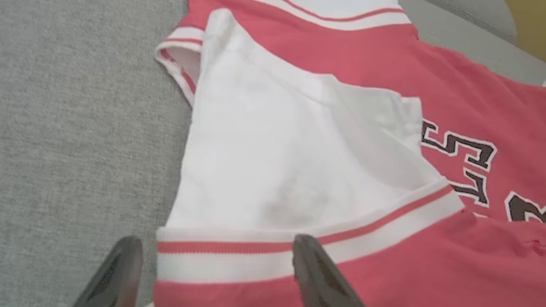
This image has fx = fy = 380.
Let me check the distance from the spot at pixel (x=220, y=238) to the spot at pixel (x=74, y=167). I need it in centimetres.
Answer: Roughly 6.5 centimetres.
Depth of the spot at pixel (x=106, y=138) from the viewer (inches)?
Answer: Roughly 5.9 inches.
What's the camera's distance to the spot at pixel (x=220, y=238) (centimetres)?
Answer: Roughly 12.0 centimetres.
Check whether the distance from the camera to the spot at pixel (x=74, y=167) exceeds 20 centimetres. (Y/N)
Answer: N.
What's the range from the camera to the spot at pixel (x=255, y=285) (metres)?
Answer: Roughly 0.121 metres.
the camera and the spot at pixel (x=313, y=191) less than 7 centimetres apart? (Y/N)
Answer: N.
